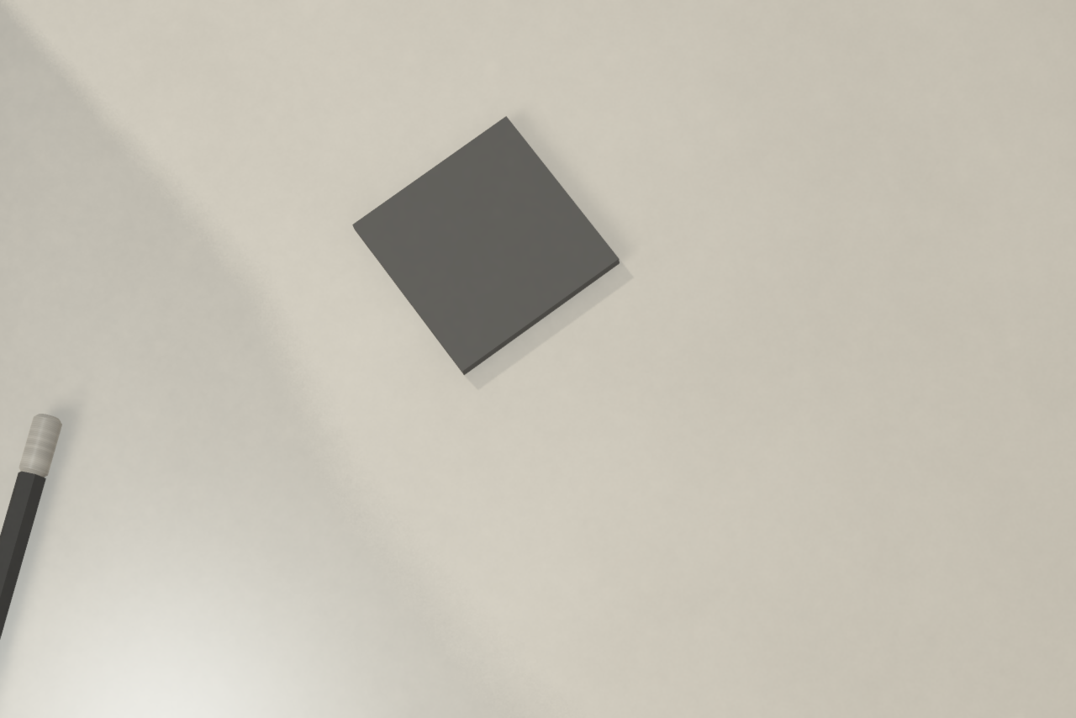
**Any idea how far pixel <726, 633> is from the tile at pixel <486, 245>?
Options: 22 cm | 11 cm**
11 cm

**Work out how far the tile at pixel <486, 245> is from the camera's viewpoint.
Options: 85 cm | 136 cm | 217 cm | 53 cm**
53 cm

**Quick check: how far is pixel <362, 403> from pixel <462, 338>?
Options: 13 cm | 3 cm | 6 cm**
3 cm

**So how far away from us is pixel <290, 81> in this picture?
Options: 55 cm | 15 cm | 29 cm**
55 cm

